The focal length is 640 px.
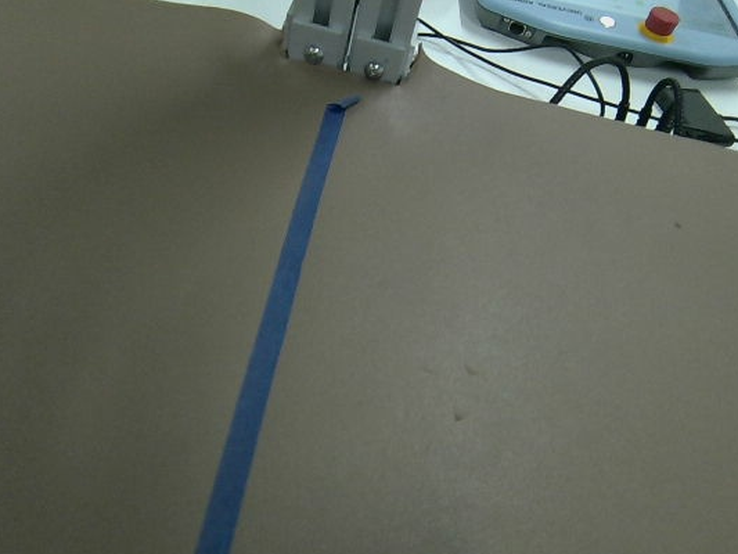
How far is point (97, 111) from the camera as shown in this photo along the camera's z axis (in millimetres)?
297

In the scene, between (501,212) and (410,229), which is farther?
(501,212)

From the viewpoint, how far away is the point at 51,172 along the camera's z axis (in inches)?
10.58

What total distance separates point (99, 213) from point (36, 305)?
48 millimetres

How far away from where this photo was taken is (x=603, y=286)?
11.55 inches

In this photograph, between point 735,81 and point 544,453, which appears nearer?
point 544,453

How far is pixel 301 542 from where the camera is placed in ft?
0.641

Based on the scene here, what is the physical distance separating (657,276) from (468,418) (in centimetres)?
13.3

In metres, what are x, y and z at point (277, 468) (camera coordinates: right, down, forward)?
(-0.030, 0.063, 0.209)

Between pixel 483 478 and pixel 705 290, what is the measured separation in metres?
0.160

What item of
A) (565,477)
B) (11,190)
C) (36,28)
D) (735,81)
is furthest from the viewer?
(735,81)

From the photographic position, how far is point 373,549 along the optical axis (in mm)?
198

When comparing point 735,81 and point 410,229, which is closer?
point 410,229

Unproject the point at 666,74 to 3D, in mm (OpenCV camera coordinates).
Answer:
(297, -203, 640)

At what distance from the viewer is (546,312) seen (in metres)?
0.276

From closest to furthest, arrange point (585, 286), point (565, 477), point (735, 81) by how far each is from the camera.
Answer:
point (565, 477) → point (585, 286) → point (735, 81)

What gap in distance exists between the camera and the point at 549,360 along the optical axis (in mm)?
260

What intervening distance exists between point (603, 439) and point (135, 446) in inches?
6.60

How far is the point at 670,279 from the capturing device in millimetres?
305

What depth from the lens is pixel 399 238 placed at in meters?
0.285

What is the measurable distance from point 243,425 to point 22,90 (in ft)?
0.647

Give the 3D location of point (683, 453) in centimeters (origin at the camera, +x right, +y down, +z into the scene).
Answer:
(12.1, 6.8, 24.4)

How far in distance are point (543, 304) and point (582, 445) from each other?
6.5 centimetres
